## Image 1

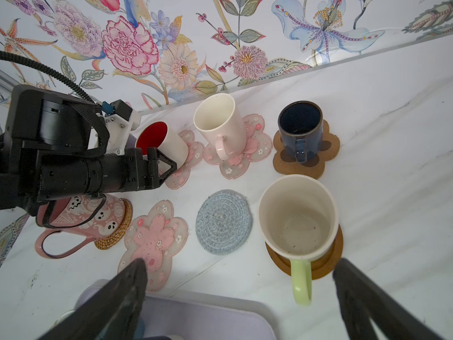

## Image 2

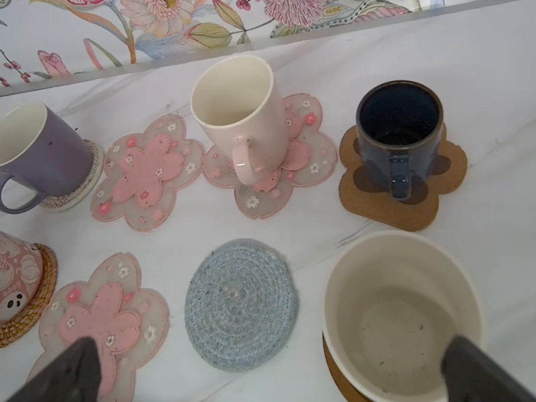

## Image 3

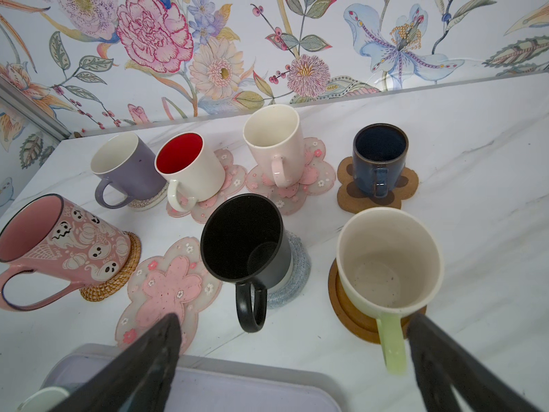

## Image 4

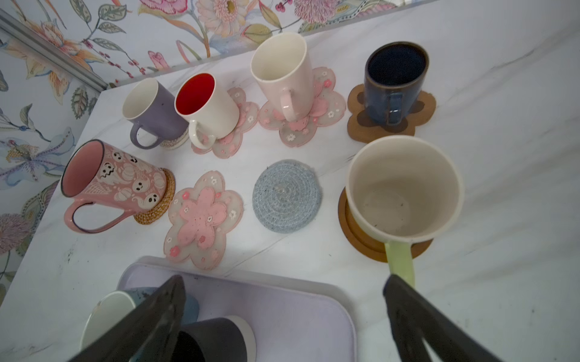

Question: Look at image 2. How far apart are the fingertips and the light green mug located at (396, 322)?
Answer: 20.8 centimeters

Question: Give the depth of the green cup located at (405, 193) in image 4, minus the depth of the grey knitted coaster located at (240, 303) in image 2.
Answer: -8.2 centimeters

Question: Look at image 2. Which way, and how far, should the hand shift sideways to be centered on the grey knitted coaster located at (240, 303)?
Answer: 2.1 centimeters to the left

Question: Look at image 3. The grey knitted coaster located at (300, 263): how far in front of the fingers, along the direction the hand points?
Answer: 17.6 centimeters

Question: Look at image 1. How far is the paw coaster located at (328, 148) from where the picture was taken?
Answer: 33.0 centimeters

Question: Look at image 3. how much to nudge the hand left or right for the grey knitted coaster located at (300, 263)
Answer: 1.5 centimeters to the right

